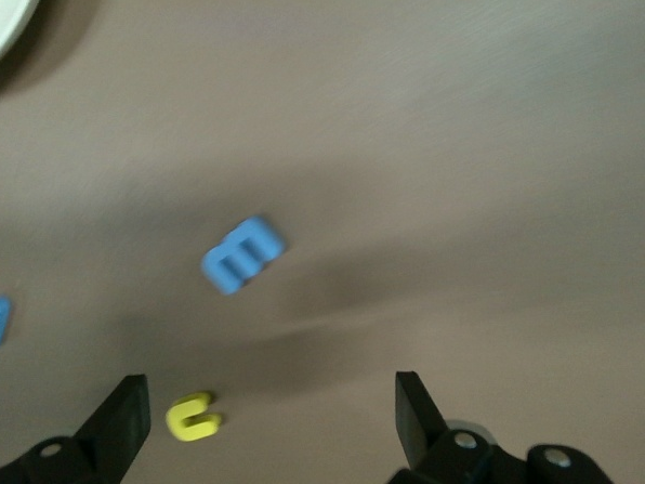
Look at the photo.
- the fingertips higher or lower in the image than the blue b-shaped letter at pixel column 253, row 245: Lower
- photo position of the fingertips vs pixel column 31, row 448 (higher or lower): Higher
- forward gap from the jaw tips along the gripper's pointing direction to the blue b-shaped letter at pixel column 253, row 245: 5.2 centimeters
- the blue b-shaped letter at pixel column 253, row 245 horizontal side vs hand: Left
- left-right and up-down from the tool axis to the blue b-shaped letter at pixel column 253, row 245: Left by 1.2 centimeters; up by 4.4 centimeters
